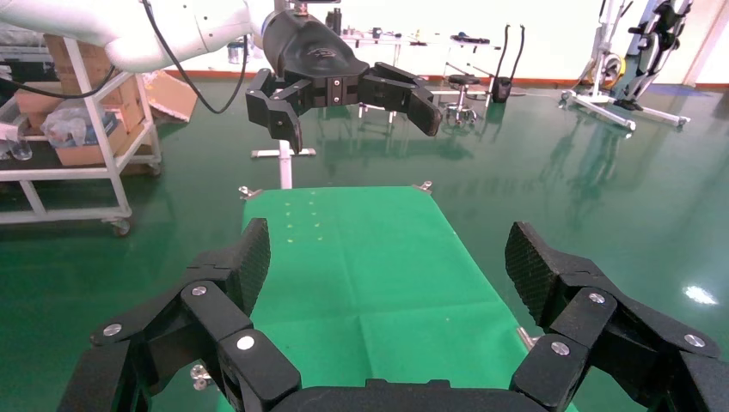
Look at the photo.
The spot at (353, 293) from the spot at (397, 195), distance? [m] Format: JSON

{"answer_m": 0.410}

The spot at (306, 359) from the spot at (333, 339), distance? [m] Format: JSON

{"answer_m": 0.064}

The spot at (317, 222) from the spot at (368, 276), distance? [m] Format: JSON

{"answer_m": 0.254}

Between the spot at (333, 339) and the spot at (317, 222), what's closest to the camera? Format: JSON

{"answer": "spot at (333, 339)"}

